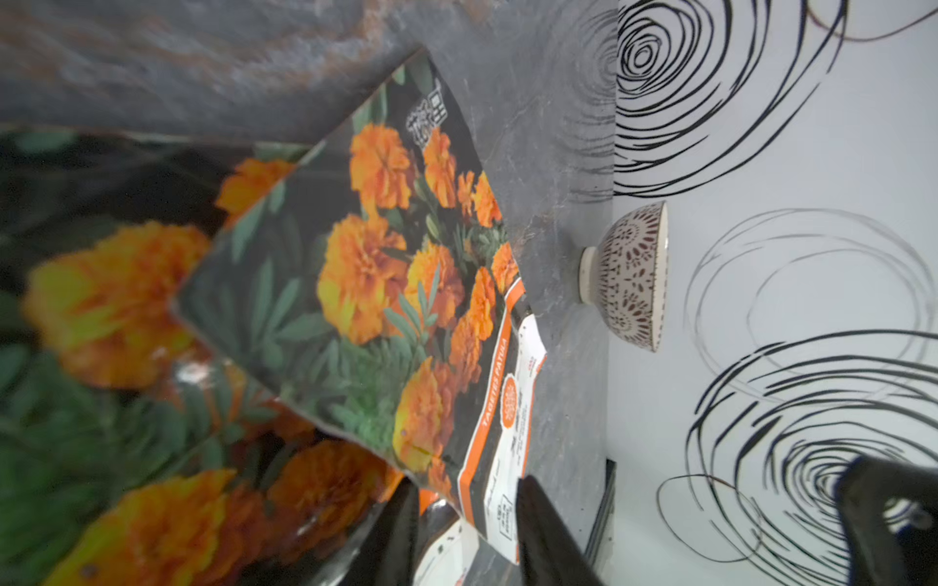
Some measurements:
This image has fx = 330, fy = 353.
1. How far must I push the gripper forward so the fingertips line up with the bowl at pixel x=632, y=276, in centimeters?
About 14.9 cm.
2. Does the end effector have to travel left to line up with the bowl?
No.
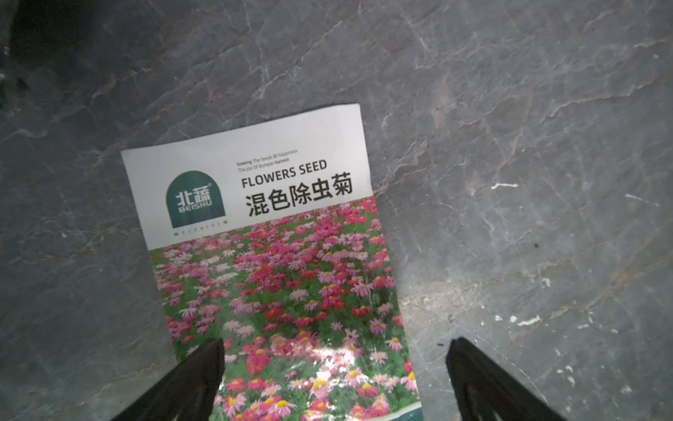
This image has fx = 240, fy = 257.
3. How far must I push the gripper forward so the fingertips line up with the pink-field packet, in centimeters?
About 3.3 cm.
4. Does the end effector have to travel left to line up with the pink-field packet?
Yes.
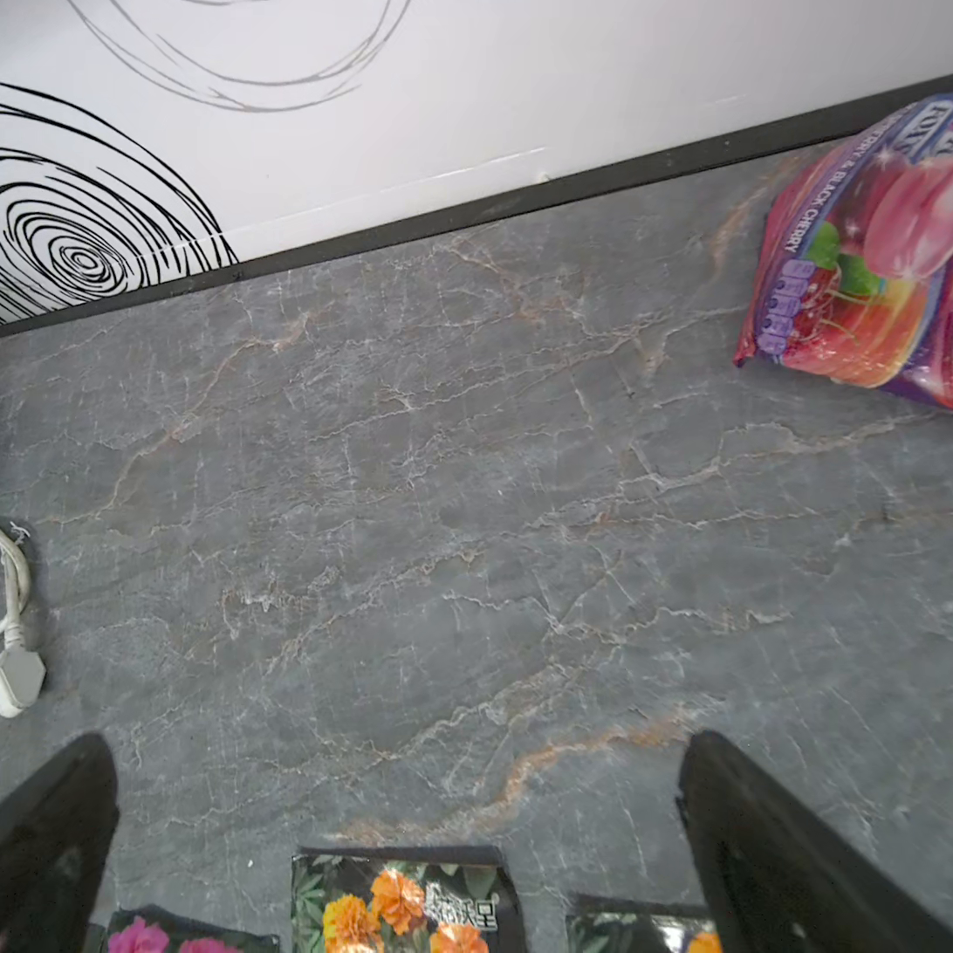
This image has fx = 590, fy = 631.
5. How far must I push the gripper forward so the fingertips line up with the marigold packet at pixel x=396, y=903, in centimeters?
About 8.1 cm.
